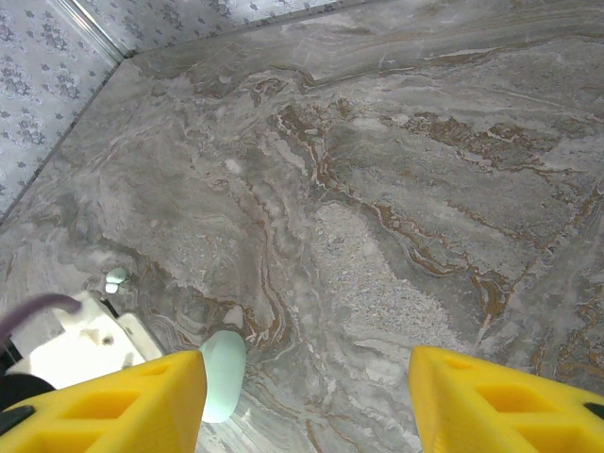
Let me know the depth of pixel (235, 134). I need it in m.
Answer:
About 0.446 m
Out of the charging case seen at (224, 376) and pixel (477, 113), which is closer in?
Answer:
The charging case seen at (224, 376)
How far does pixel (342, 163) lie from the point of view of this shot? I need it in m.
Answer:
About 0.350 m
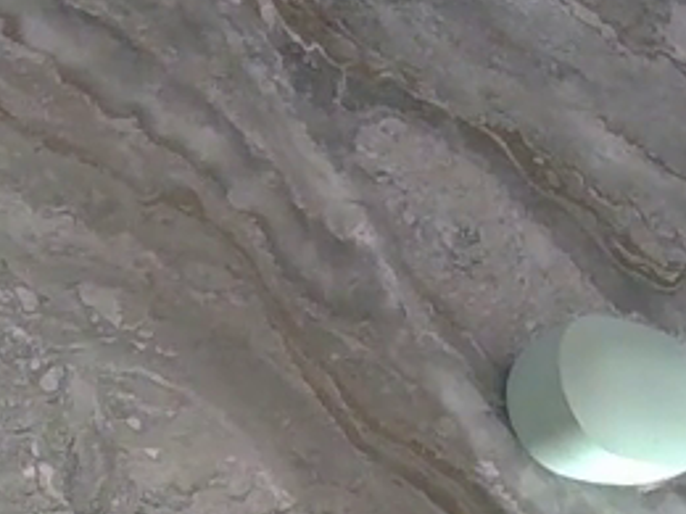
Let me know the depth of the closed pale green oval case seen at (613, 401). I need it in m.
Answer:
About 0.251 m
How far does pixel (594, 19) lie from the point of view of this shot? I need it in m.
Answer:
About 0.372 m
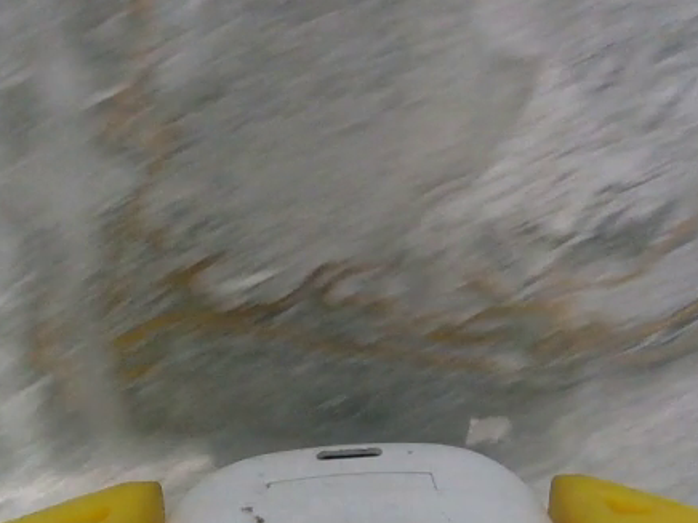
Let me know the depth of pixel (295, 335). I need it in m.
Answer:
About 0.104 m
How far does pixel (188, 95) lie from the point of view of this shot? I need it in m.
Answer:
About 0.093 m
